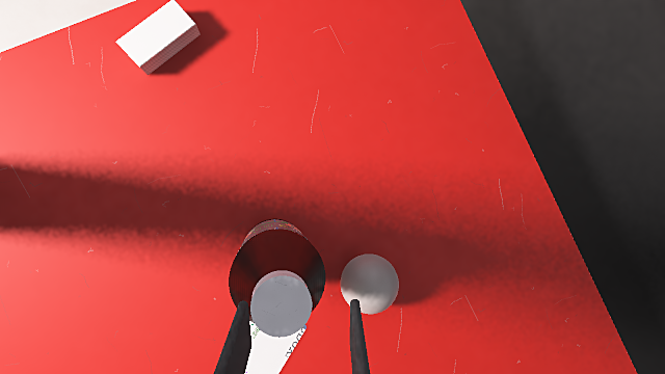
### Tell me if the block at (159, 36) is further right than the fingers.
no

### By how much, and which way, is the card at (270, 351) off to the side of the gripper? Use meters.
left: 0.046 m

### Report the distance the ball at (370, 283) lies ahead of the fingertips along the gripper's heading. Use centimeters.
around 16.5 cm

